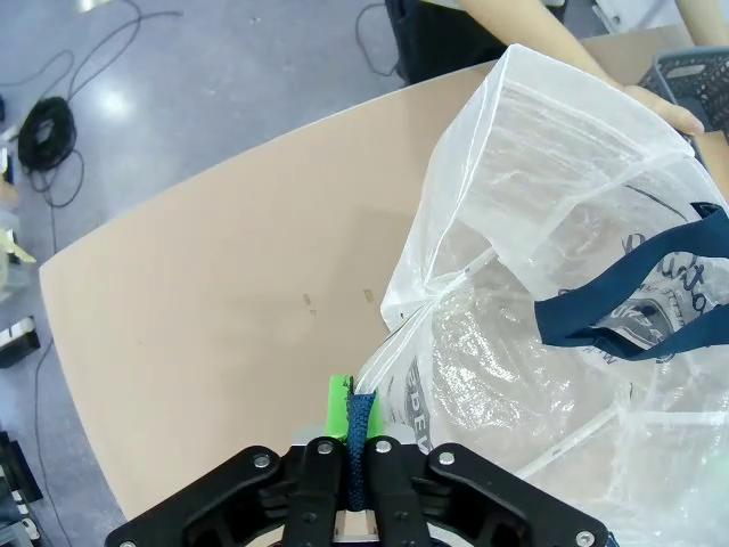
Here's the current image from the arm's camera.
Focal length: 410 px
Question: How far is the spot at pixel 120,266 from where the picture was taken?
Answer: 40.4 cm.

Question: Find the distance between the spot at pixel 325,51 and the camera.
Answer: 135.7 cm.

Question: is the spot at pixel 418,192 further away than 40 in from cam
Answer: No.

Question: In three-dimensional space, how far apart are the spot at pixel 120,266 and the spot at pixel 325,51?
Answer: 127.0 cm.

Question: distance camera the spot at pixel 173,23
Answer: 141.0 cm.

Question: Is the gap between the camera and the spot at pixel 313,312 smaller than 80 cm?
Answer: Yes.

